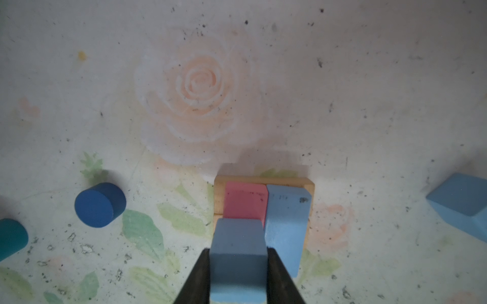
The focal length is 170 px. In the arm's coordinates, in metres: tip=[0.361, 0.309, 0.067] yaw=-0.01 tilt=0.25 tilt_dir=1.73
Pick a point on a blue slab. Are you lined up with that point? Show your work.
Blue slab: at (239, 249)
Going straight down, the gripper lands at: (236, 258)
Offset right in the image ≈ 0.002 m
Offset up in the image ≈ 0.011 m
Image right, in the arm's axes = (cos(yaw), sin(yaw)) = (cos(-0.01), sin(-0.01)) = (1.000, -0.010)
Image up, in the arm's axes = (-sin(yaw), cos(yaw)) = (0.010, 1.000)
Move = offset right × image right + offset up × image up = 0.002 × (1.000, -0.010) + 0.011 × (0.010, 1.000) = (0.002, 0.011) m
New position = tip + move = (0.361, 0.309) + (0.002, 0.011) = (0.363, 0.320) m
Distance to move = √(0.002² + 0.011²) = 0.011 m
Lined up (within 0.02 m)? 0.011 < 0.02, so yes
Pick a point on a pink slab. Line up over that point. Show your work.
Pink slab: at (246, 196)
Going straight down, the gripper lands at: (236, 258)
Offset right in the image ≈ 0.006 m
Offset up in the image ≈ 0.024 m
Image right, in the arm's axes = (cos(yaw), sin(yaw)) = (cos(-0.01), sin(-0.01)) = (1.000, -0.010)
Image up, in the arm's axes = (-sin(yaw), cos(yaw)) = (0.010, 1.000)
Move = offset right × image right + offset up × image up = 0.006 × (1.000, -0.010) + 0.024 × (0.010, 1.000) = (0.006, 0.024) m
New position = tip + move = (0.361, 0.309) + (0.006, 0.024) = (0.367, 0.333) m
Distance to move = √(0.006² + 0.024²) = 0.025 m
Lined up before moving (within 0.02 m)? 0.025 ≥ 0.02, so no
